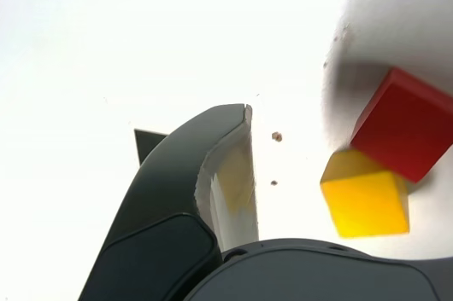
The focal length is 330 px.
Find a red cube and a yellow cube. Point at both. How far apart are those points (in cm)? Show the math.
Red cube: at (411, 121), depth ≈ 16.1 cm
Yellow cube: at (364, 193), depth ≈ 18.8 cm
Difference across the image ≈ 4.2 cm
Depth difference = 18.8 - 16.1 = 2.7 cm
Total distance = √(difference across the image² + depth difference²) = √(4.2² + 2.7²) = 5.0 cm
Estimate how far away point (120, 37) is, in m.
0.256
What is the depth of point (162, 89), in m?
0.260
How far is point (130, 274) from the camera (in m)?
0.064
